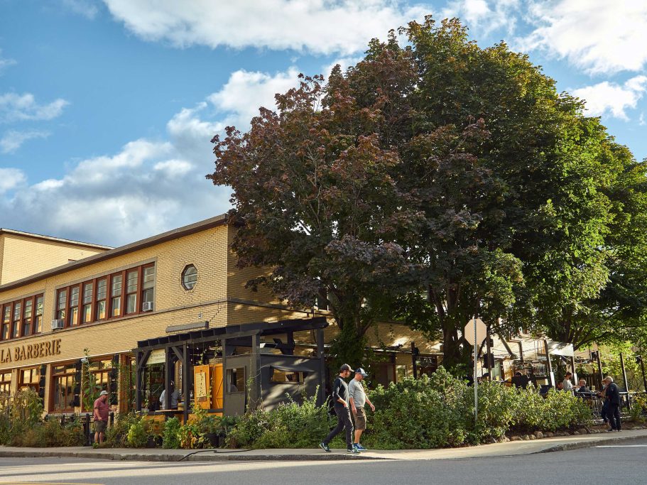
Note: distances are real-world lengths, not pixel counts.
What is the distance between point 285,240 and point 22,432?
1146 cm

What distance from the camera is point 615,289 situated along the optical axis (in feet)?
80.5

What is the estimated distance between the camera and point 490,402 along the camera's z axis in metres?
15.9

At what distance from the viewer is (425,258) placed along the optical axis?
2008 cm

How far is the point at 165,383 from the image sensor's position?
66.3 ft

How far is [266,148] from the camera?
767 inches

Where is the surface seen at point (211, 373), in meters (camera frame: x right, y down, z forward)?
(-3.34, 3.89, 19.30)

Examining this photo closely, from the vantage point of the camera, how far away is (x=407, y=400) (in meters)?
15.4

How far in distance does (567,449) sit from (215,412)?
9.71 metres

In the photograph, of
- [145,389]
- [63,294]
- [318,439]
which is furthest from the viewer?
[63,294]

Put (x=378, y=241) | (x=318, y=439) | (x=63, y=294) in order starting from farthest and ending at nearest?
1. (x=63, y=294)
2. (x=378, y=241)
3. (x=318, y=439)

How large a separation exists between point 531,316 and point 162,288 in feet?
44.9

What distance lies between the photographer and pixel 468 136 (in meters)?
19.0

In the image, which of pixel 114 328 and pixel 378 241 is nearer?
pixel 378 241

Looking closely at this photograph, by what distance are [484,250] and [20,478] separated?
42.8 feet

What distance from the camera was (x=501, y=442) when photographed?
1559 cm

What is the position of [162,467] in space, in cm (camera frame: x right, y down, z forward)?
(-313, 439, 1265)

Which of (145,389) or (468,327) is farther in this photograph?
(145,389)

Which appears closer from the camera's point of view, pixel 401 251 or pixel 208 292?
pixel 401 251

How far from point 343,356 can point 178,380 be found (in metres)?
6.78

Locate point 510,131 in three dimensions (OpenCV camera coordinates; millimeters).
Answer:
(5793, -3423, 19931)

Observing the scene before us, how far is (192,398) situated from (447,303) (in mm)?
9038

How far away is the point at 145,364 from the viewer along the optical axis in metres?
21.7
